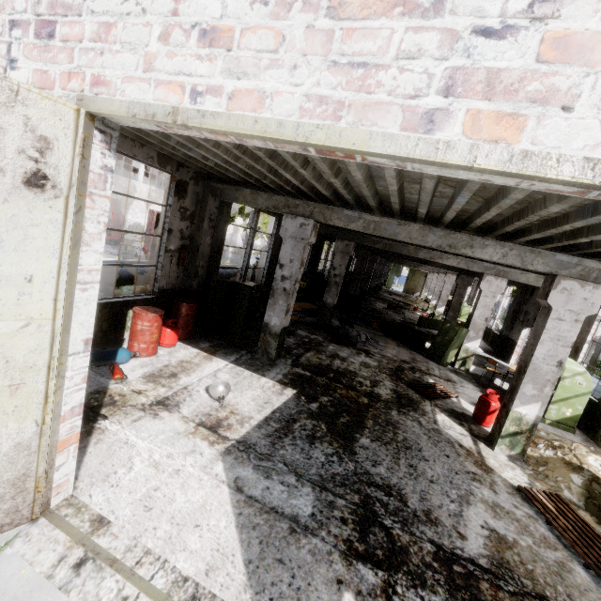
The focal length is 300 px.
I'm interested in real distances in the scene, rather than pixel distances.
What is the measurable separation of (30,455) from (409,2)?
14.7 ft

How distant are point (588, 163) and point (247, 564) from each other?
4201mm

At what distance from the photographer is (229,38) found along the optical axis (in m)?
1.93

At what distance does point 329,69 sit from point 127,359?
6.41 meters

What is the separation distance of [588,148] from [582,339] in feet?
40.5

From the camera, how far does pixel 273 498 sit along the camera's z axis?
13.0 ft

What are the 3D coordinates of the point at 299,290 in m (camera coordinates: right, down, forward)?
(-0.08, -0.56, 17.14)

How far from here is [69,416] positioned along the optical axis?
3.05 meters

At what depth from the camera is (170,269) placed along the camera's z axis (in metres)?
8.19

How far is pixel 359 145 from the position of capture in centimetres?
171

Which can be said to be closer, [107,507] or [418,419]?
[107,507]

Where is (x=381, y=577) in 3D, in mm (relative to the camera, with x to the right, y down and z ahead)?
(893, 3052, 3305)

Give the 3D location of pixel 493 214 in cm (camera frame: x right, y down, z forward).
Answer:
(314, -140, 488)

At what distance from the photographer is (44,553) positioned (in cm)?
281

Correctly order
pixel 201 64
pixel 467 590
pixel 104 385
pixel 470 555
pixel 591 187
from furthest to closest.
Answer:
pixel 104 385
pixel 470 555
pixel 467 590
pixel 201 64
pixel 591 187

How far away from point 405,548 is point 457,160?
440 cm

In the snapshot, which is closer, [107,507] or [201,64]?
[201,64]

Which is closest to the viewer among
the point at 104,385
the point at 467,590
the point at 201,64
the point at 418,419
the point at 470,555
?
the point at 201,64

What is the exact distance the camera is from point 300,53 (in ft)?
5.86

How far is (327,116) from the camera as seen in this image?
1767 mm

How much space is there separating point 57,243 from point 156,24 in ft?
5.90

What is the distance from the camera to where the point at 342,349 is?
10.9m

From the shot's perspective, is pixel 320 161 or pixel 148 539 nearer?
pixel 148 539
